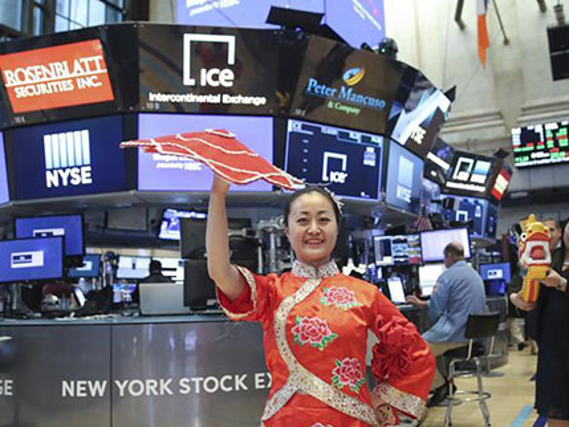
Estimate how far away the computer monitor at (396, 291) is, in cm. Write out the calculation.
Edge pixels: (393, 276), (398, 303)
Physical size ≈ 37.6 cm
Apparent size = sqrt((398 - 393)^2 + (303 - 276)^2) = 27 px
Focal length ≈ 600 px
Depth = focal length * physical size / apparent size = 600 * 37.6 / 27 = 835.6 cm
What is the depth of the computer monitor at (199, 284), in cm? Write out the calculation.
Edge pixels: (198, 259), (199, 310)
Physical size ≈ 37.3 cm
Apparent size = sqrt((199 - 198)^2 + (310 - 259)^2) = 51 px
Depth = focal length * physical size / apparent size = 600 * 37.3 / 51 = 438.8 cm
